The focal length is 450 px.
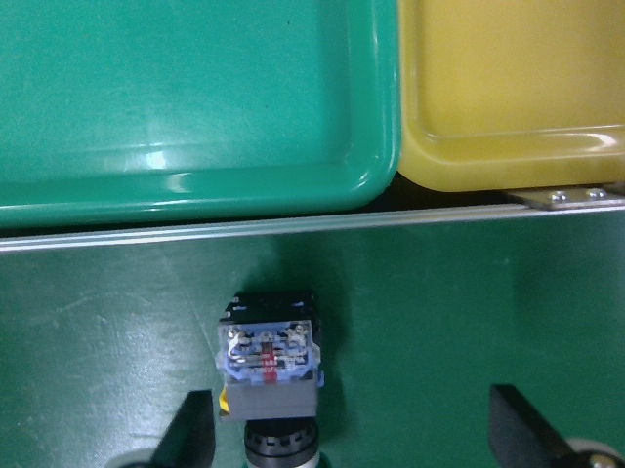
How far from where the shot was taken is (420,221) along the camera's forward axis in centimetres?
17.4

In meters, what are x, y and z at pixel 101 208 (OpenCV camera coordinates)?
(-0.102, -0.012, 0.218)

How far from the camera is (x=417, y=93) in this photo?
22.4 centimetres

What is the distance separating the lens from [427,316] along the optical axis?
210mm

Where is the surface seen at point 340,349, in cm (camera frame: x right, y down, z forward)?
(1.2, 5.5, 21.7)

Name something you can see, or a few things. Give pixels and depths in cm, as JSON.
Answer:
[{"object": "green-capped button", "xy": [270, 363], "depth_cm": 19.2}]

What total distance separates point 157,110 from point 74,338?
12.1 centimetres

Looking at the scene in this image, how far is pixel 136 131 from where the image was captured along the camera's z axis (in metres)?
0.231

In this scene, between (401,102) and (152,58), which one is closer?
(401,102)

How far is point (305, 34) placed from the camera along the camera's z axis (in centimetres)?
21.8

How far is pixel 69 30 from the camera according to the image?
221 mm

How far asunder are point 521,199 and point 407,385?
9.9 cm

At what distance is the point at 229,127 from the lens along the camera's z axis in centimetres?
22.9

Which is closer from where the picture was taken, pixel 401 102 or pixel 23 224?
pixel 401 102

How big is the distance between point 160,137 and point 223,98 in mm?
38

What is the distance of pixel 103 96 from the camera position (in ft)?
0.747

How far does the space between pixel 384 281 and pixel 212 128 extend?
11.4 cm

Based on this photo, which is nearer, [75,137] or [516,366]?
[516,366]
